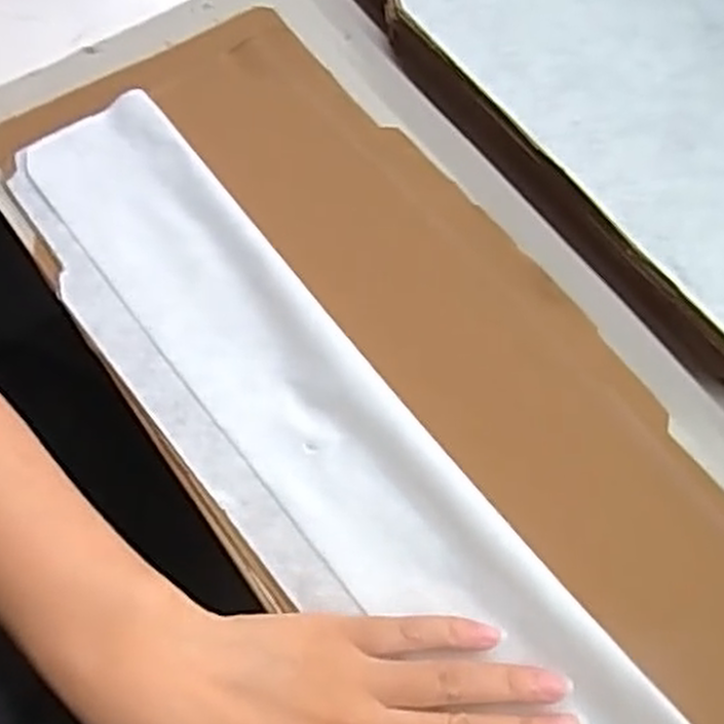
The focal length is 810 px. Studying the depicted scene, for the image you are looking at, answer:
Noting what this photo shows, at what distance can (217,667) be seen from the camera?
313 mm

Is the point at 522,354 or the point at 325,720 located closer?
the point at 325,720

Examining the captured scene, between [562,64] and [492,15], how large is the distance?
1.93 inches

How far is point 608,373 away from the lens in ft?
1.285

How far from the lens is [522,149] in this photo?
1.391 ft

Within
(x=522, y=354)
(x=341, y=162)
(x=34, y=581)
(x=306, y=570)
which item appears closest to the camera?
(x=34, y=581)

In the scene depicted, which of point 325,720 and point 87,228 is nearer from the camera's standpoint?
point 325,720

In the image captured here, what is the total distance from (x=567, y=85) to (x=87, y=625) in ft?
1.124

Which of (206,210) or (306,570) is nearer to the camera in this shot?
(306,570)

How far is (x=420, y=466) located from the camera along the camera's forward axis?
37.4 centimetres

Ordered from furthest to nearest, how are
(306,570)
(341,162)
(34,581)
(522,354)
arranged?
(341,162) > (522,354) > (306,570) > (34,581)

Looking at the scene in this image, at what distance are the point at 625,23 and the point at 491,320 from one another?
0.187m

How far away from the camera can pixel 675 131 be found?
0.416 meters

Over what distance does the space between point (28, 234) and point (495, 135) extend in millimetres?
245

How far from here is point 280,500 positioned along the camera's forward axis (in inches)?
14.99

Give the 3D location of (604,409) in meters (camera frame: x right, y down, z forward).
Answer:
(0.120, 0.023, 0.391)

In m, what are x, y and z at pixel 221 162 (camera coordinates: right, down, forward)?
(-0.078, -0.114, 0.468)

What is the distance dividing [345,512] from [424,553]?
1.59 inches

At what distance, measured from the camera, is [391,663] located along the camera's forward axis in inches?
13.06

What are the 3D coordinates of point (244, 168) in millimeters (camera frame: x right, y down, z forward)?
(-64, -110, 466)

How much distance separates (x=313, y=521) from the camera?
0.378 metres

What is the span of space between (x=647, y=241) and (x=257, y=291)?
197mm

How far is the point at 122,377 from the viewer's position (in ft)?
1.290
